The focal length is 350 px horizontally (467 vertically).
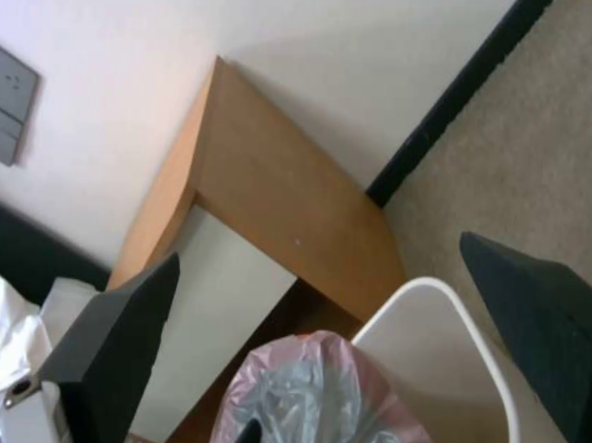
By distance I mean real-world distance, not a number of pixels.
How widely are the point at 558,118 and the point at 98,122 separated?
0.800m

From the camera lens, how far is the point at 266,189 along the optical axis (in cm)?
47.3

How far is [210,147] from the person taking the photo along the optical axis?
429 millimetres

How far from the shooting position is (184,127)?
0.605 metres

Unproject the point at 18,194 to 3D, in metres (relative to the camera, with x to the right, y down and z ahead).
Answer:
(-0.575, -0.043, 0.711)

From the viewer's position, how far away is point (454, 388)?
1.124ft

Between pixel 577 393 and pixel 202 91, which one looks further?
pixel 202 91

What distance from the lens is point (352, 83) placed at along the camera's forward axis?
66.8cm

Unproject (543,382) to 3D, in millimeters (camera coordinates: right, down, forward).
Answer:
(62, 30, 87)

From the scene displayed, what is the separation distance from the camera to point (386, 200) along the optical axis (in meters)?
0.796

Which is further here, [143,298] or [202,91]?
[202,91]

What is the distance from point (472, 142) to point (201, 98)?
0.501 meters

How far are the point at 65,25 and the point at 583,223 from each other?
2.701 ft

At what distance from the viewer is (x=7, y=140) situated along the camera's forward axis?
0.653m

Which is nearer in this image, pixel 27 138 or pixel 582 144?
pixel 582 144

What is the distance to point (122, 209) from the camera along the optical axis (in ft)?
2.462

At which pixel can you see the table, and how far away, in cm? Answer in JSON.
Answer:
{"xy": [272, 189], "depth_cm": 48.3}

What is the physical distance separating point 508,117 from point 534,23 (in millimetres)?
149
